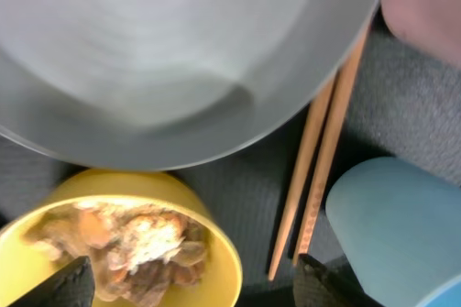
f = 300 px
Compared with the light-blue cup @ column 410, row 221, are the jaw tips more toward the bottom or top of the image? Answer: Bottom
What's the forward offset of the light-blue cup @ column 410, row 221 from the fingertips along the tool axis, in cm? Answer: 4.1 cm
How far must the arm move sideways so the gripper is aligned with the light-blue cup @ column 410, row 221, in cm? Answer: Right 10.0 cm
